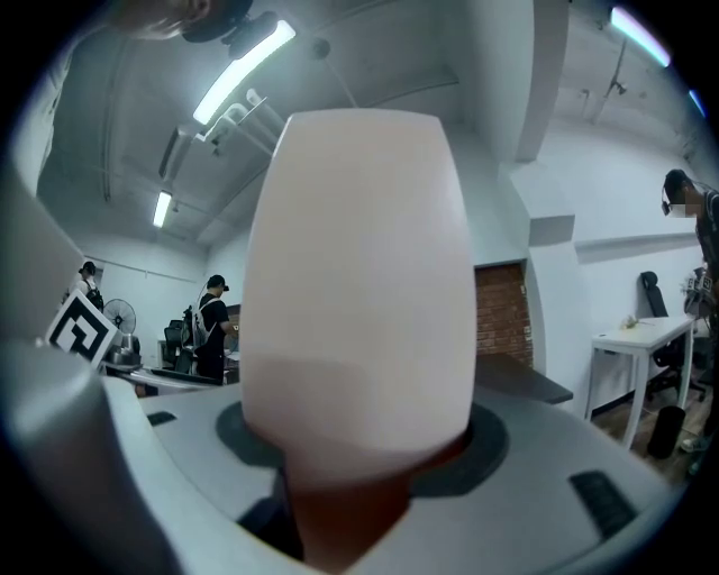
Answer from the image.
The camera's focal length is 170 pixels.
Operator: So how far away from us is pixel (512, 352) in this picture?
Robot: around 98.0 cm
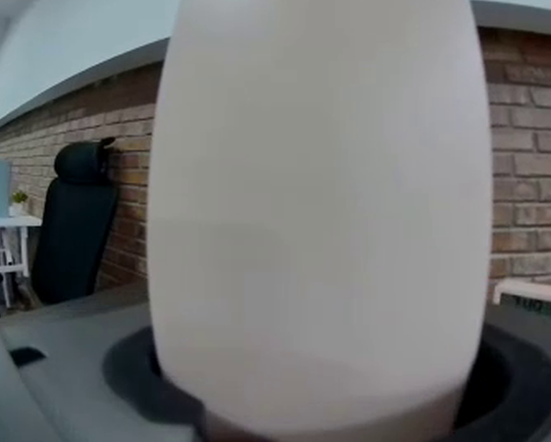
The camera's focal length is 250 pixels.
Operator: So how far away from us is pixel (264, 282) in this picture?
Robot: around 4.6 cm
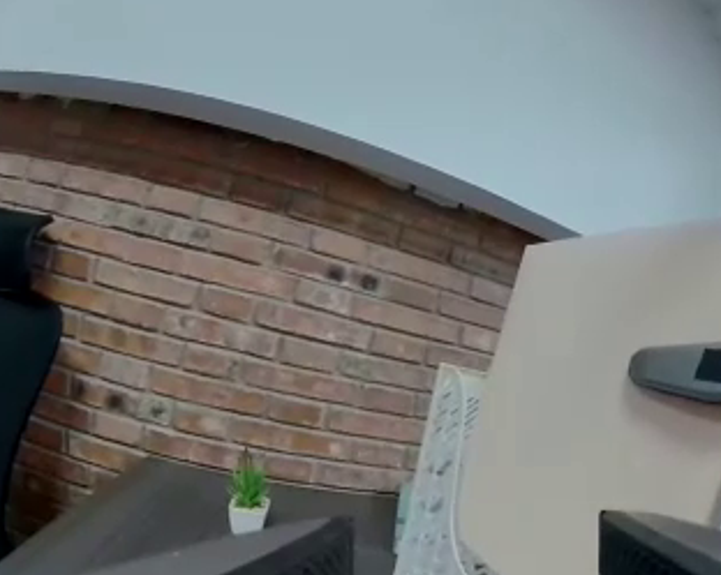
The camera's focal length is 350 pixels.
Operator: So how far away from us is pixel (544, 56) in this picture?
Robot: around 77.7 cm
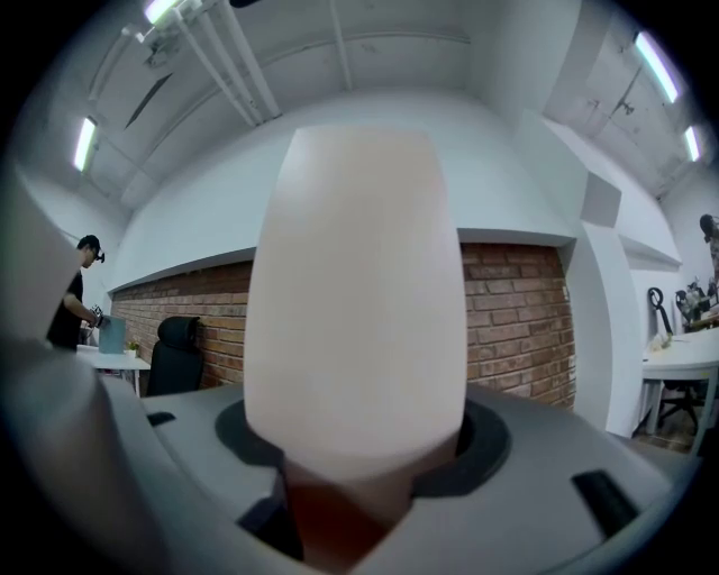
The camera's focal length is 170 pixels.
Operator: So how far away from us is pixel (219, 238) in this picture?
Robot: around 63.7 cm
